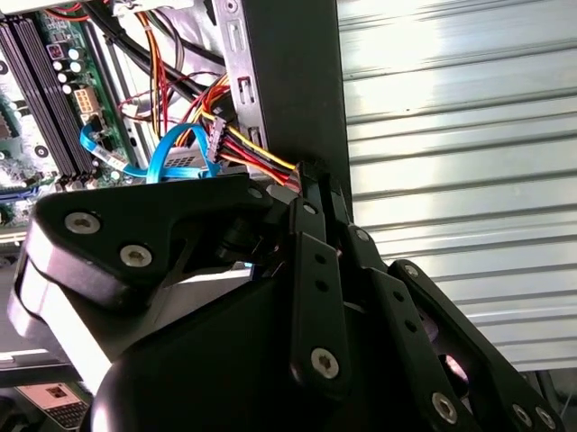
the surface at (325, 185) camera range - 15 cm.
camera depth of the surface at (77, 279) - 7 cm.
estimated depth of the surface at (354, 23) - 29 cm.
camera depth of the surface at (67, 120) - 31 cm.
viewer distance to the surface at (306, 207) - 12 cm.
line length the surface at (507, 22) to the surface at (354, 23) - 12 cm.
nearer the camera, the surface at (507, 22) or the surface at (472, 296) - The surface at (507, 22).
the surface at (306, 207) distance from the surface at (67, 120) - 29 cm.
